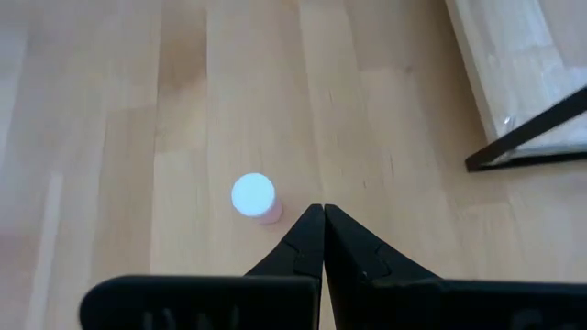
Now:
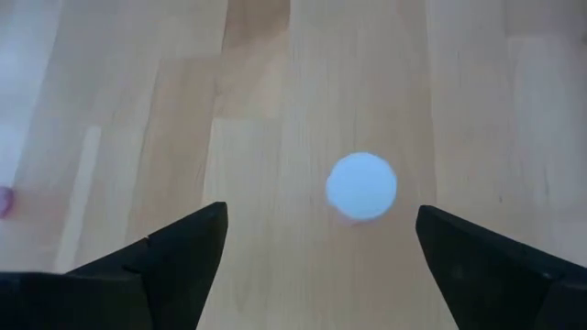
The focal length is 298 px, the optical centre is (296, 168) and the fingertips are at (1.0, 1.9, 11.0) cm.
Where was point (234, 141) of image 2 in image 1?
[172, 171]
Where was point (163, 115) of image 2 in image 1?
[114, 157]
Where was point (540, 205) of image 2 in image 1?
[388, 184]
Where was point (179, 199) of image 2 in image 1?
[134, 225]
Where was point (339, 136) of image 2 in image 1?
[249, 155]
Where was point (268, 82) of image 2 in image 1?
[194, 122]
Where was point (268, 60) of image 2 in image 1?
[193, 104]
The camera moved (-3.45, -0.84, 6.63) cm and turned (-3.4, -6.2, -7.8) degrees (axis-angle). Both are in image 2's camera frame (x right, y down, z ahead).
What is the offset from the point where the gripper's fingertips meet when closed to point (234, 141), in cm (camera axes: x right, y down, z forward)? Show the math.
Same point in image 1: (172, 171)
Lens distortion: small
Corrected for the turn = (172, 171) rotated by (3.4, 6.2, 7.8) degrees = (210, 139)
Parallax in x = 210 − 234 = -24 px
Pixels from centre = 210 − 296 = -86 px
Depth = (focal length × move right − pixels from centre × move ahead) / parallax = (298 × (-3.45) − (-86) × 6.63) / (-24) = (-1028.1 − (-570.18)) / (-24) = -457.92 / (-24) = 19.1 cm
Right of the camera = (x − centre x) × depth / focal length = (234 − 296) × 19.1 / 298 = -4.0 cm
Down from the camera = (y − centre y) × depth / focal length = (141 − 168) × 19.1 / 298 = -1.7 cm
From the fingertips = (right, down, depth) − fingertips = (-4.0, -1.7, 19.1) − (1.0, 1.9, 11.0) = (-5.0, -3.6, 8.1) cm
Would closing now pinch that exact spot? no
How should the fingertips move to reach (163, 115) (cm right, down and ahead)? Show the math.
Same point in image 1: (114, 157)
Lens distortion: small
Corrected for the turn = (114, 157) rotated by (3.4, 6.2, 7.8) degrees = (159, 119)
Parallax in x = 159 − 163 = -4 px, too small to triangulate
Depth ≈ 20.4 cm
Right of the camera = (x − centre x) × depth / focal length = (163 − 296) × 20.4 / 298 = -9.1 cm
Down from the camera = (y − centre y) × depth / focal length = (115 − 168) × 20.4 / 298 = -3.6 cm
From the fingertips = (right, down, depth) − fingertips = (-9.1, -3.6, 20.4) − (1.0, 1.9, 11.0) = (-10.1, -5.5, 9.4) cm
Would closing now pinch that exact spot? no
